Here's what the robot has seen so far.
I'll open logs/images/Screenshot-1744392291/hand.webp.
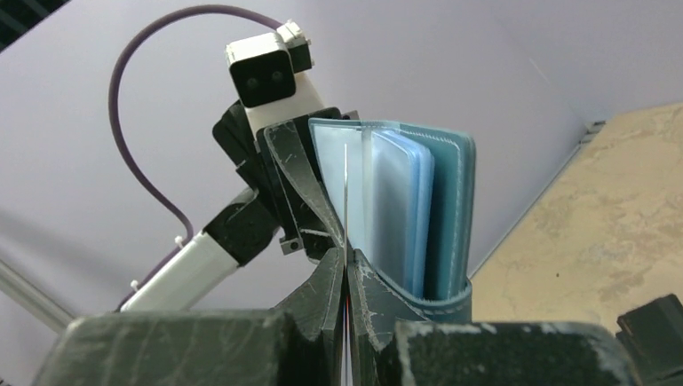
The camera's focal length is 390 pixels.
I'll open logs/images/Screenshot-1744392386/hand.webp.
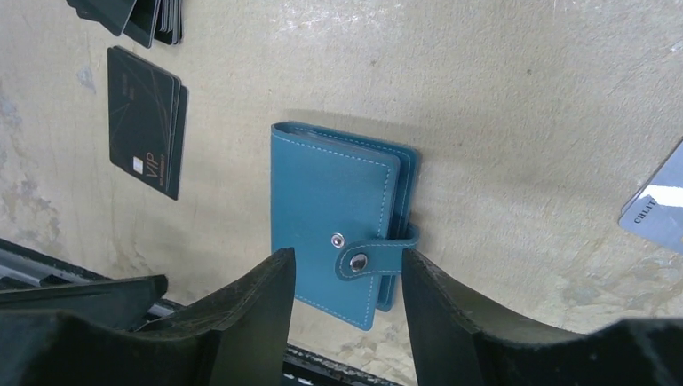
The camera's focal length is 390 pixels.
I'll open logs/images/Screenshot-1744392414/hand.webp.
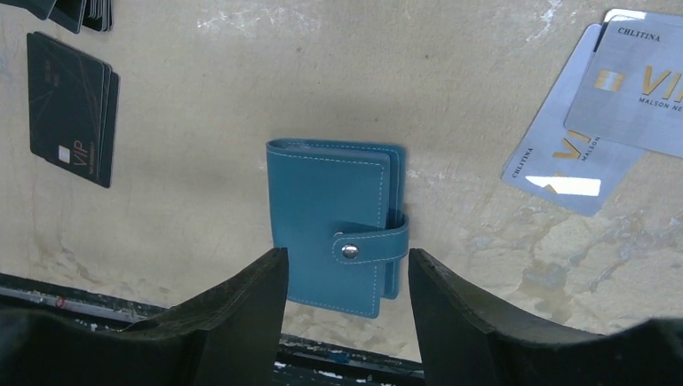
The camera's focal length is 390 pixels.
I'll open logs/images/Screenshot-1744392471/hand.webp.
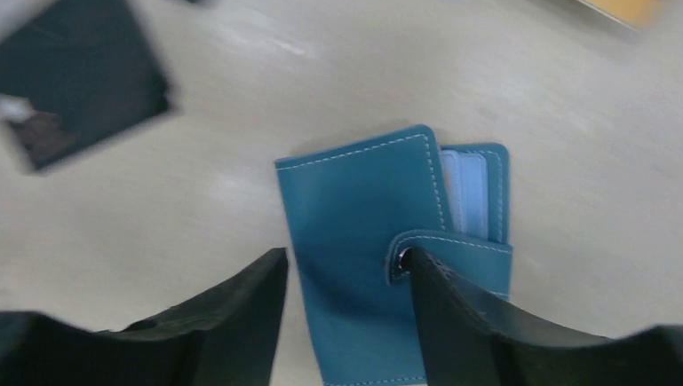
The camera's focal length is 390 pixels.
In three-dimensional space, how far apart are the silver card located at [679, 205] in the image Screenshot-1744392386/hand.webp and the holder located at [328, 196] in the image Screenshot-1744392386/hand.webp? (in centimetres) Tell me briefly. 15.1 cm or so.
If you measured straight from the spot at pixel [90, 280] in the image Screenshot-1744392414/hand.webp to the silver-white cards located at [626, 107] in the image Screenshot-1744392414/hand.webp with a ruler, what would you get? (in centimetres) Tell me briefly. They're about 39.0 cm apart.
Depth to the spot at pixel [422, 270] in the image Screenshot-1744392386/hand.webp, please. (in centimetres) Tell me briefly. Around 11.4 cm.
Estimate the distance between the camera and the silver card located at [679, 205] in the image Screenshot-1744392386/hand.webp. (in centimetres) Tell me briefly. 15.2 cm from the camera.
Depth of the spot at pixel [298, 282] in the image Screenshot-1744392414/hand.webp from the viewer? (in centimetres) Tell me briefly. 24.6 cm or so.
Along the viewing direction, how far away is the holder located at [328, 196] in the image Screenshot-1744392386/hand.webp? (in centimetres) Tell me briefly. Close to 19.6 cm.
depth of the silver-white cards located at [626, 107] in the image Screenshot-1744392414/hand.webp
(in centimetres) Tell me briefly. Its depth is about 18.0 cm.
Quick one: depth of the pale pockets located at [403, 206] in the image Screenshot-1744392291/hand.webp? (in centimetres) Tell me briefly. Depth: 11.8 cm.
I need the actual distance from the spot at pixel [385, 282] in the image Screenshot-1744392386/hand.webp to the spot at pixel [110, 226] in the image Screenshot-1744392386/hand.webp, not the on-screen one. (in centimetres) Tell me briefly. Just about 24.3 cm.
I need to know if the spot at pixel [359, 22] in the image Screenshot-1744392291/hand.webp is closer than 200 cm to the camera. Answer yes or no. yes
